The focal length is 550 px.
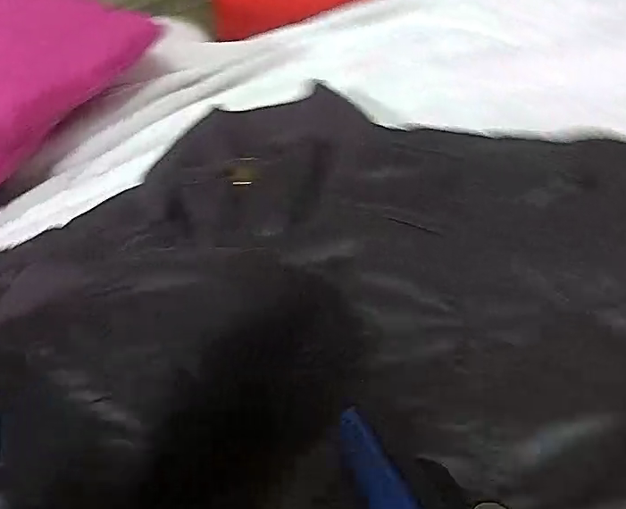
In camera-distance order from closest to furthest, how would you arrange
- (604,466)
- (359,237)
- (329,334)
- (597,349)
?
(604,466) → (597,349) → (329,334) → (359,237)

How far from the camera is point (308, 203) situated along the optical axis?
29.9cm

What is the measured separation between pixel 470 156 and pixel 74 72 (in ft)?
1.097

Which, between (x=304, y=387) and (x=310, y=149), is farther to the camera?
(x=310, y=149)

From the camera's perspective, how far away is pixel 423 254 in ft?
0.818

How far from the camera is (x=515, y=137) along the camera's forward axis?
0.994 feet

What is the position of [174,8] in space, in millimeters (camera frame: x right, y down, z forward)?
(-234, -456, 918)

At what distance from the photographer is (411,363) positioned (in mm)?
212

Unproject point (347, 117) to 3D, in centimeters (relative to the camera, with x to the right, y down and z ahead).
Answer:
(2.5, -8.9, 35.6)

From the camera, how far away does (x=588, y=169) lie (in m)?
0.263

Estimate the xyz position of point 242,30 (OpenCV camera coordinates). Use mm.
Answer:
(-78, -282, 650)

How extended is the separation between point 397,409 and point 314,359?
0.040 m

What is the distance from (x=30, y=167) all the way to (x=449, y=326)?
0.448m

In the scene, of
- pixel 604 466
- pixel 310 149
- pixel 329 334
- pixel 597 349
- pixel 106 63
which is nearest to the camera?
pixel 604 466

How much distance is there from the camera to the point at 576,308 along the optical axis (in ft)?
0.666

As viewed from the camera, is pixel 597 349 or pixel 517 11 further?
pixel 517 11

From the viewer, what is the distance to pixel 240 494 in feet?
0.589

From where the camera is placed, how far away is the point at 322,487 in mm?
179

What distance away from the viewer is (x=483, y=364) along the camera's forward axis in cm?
20.3

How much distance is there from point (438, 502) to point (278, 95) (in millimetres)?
412

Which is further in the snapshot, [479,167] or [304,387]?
[479,167]

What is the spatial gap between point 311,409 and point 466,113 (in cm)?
24.7

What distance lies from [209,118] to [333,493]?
31.4 centimetres
